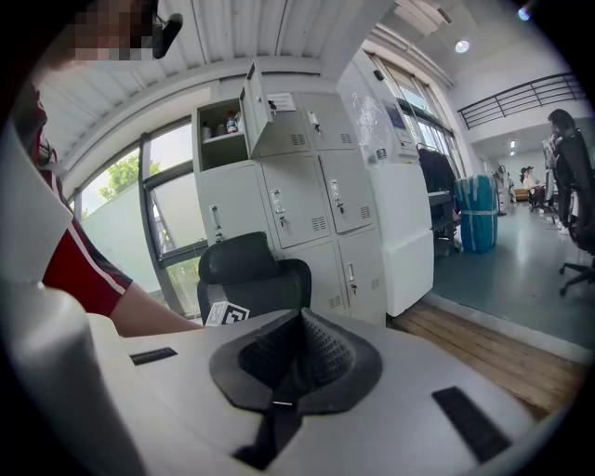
Operator: Point (197, 299) — depth?
(1) 128.8 centimeters
(2) 288.8 centimeters
(3) 432.6 centimeters
(4) 192.8 centimeters
Robot: (1)
Operator: The chair @ (251, 279) — depth?
(1) 52.0 centimeters
(2) 25.0 centimeters
Robot: (1)
Operator: Point (205, 298) — depth?
(1) 101.5 centimeters
(2) 55.5 centimeters
Robot: (2)
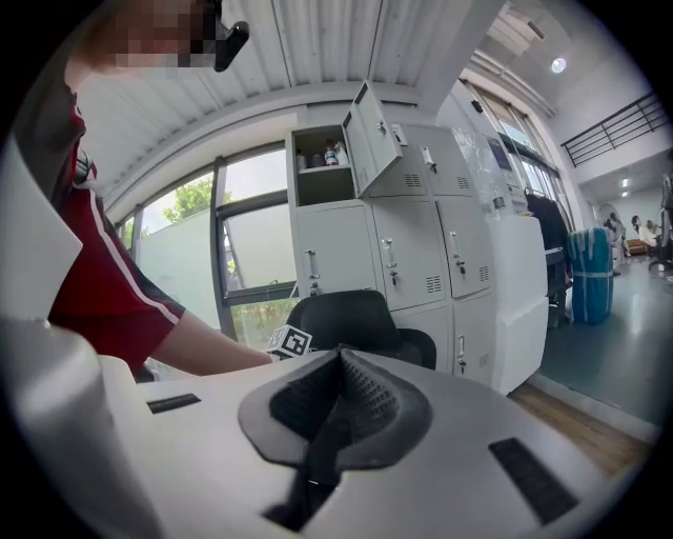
Operator: Point (272, 350) — depth?
(1) 63.2 centimeters
(2) 15.0 centimeters
(3) 30.8 centimeters
Robot: (3)
Operator: Point (420, 247) — depth?
(1) 130.2 centimeters
(2) 60.5 centimeters
Robot: (2)
Operator: Point (434, 140) — depth?
(1) 62.9 centimeters
(2) 34.0 centimeters
(3) 18.4 centimeters
Robot: (1)
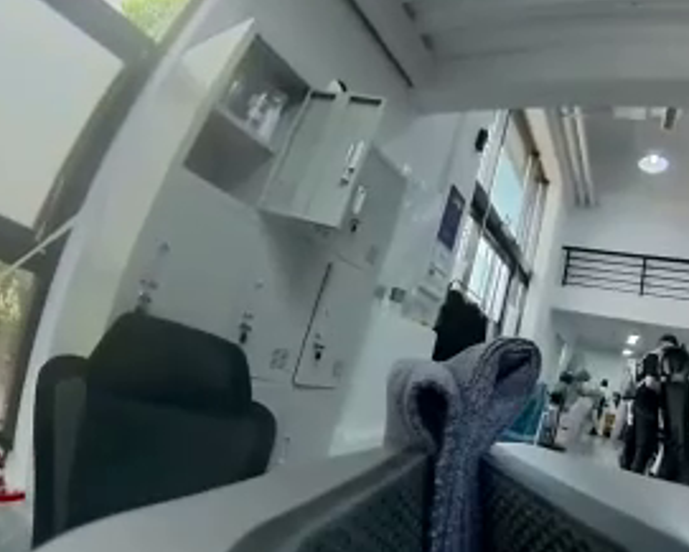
Operator: The chair @ (148, 415) — depth?
(1) 85.0 centimeters
(2) 406.3 centimeters
(3) 185.9 centimeters
Robot: (1)
Operator: Point (631, 64) — depth?
(1) 142.9 centimeters
(2) 77.8 centimeters
(3) 42.3 centimeters
Robot: (1)
Operator: Point (298, 11) — depth?
(1) 344.7 centimeters
(2) 162.3 centimeters
(3) 732.2 centimeters
Robot: (2)
